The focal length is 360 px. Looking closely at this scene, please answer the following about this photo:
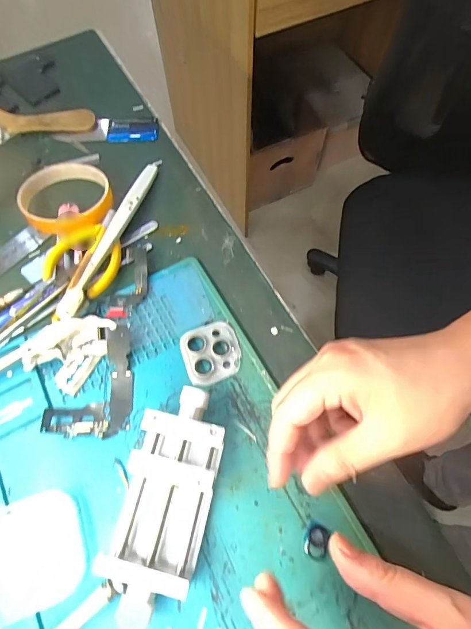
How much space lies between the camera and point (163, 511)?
0.237 metres

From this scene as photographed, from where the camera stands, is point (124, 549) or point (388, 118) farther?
point (388, 118)

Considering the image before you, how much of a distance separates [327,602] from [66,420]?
0.716 ft

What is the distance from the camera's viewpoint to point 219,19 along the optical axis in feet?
2.419

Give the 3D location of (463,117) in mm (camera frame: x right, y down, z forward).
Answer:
(458, -396, 730)

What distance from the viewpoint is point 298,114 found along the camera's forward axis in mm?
1232

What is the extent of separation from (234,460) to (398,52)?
72.9 cm

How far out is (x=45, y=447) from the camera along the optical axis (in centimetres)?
26.4

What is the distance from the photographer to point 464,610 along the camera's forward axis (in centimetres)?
16.7

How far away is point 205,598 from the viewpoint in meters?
0.234

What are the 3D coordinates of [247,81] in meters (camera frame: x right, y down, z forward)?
(0.026, -0.519, 0.810)

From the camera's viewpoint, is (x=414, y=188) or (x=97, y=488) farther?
(x=414, y=188)

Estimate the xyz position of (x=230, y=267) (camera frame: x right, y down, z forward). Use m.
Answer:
(-0.004, -0.043, 0.332)

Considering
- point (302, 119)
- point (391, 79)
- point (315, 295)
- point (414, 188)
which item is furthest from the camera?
point (302, 119)

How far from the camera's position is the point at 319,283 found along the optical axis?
117.6 centimetres

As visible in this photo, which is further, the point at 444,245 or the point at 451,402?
the point at 444,245

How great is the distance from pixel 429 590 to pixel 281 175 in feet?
3.988

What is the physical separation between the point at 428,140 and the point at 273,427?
2.603ft

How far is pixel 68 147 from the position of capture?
39.0cm

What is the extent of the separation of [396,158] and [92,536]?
33.69 inches

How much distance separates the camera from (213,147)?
104.5cm

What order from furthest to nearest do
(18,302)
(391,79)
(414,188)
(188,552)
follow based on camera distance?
(414,188), (391,79), (18,302), (188,552)

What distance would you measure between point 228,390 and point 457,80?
762 mm
